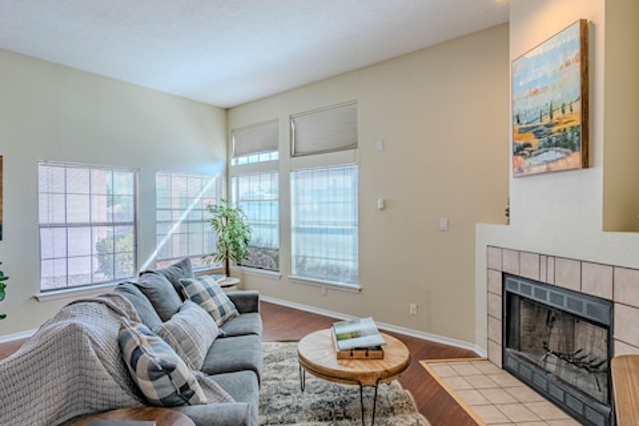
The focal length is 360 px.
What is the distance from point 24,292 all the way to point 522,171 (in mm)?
4931

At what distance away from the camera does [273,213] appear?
5346 mm

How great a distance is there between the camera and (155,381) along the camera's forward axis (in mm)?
1360

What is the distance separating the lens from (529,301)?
2920mm

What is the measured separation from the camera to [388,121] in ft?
13.4

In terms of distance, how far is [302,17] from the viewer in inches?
125

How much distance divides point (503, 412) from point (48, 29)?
4.84 meters

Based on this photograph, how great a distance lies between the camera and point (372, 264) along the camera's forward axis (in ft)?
13.9

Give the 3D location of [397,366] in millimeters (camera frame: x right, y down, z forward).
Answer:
(463, 921, 2169)

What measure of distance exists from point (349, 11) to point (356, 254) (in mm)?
2599

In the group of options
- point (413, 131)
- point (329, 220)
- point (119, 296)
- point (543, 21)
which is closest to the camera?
point (119, 296)

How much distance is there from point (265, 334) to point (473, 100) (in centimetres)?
317

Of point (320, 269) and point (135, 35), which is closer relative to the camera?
point (135, 35)

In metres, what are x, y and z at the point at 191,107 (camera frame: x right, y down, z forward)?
(-1.95, -1.60, 5.40)

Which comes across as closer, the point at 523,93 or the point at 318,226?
the point at 523,93

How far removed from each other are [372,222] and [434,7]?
220 centimetres

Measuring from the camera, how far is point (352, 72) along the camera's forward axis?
4392mm

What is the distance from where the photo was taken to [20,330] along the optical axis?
3717 millimetres

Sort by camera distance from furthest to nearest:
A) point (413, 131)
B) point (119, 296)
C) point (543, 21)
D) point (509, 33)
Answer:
point (413, 131) → point (509, 33) → point (543, 21) → point (119, 296)

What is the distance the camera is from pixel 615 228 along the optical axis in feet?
7.29

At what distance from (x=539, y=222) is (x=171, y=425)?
265 cm

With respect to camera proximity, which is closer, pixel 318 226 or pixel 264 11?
pixel 264 11

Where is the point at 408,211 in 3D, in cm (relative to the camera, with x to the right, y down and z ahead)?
(95, -2, 393)
